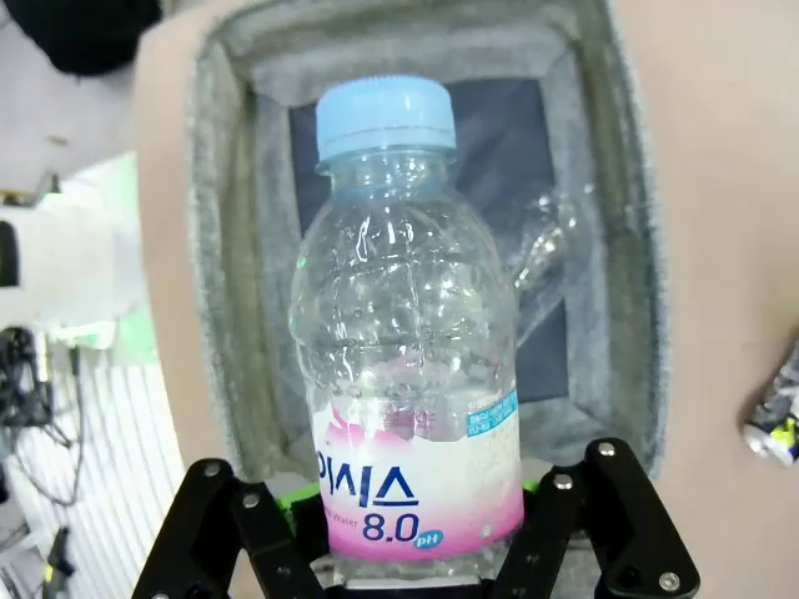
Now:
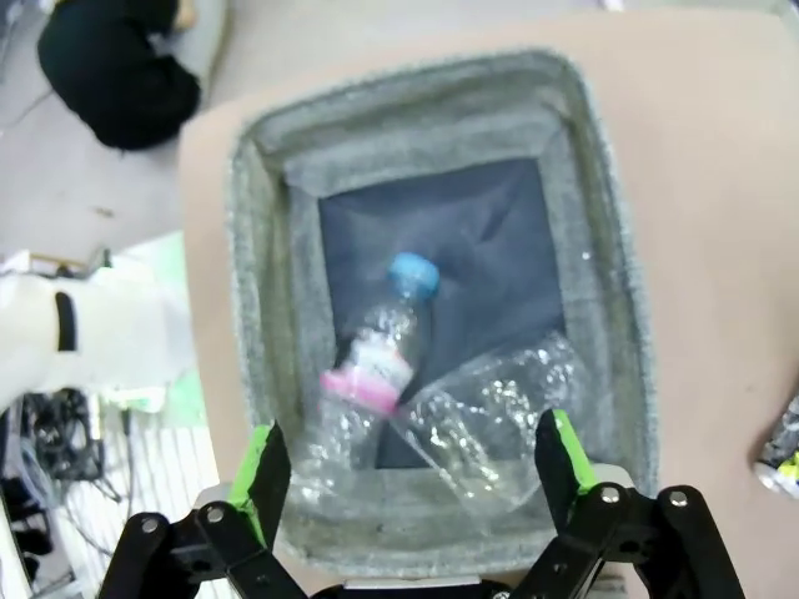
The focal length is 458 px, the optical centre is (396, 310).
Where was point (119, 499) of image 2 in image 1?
[69, 445]
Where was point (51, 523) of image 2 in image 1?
[4, 472]
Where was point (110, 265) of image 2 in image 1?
[58, 190]
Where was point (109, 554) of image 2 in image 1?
[62, 504]
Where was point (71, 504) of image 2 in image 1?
[22, 452]
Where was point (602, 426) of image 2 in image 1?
[595, 374]
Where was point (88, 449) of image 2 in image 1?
[36, 393]
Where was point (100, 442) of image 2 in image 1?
[48, 384]
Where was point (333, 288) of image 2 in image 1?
[303, 210]
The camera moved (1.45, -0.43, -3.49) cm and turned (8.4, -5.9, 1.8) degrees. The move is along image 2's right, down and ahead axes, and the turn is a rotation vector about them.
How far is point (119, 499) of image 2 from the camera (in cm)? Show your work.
In image 1: (69, 445)
Lens distortion: too large to triangulate
Estimated depth ≈ 53.2 cm
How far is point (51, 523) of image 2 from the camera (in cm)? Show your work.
In image 1: (4, 472)
Lens distortion: too large to triangulate
Estimated depth ≈ 56.8 cm
